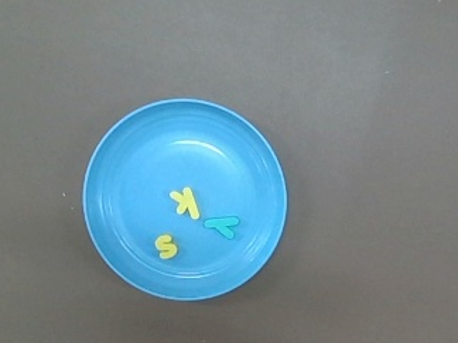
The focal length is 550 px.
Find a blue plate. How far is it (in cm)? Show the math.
Pixel: (174, 146)
Edges: (84, 199), (286, 199)
Apparent size = 286 - 84 = 202 px
True size: about 19.7 cm
Depth = focal length * true size / apparent size = 550 * 19.7 / 202 = 53.6 cm
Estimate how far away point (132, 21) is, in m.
0.53
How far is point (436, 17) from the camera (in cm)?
53.7
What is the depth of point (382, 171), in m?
0.56
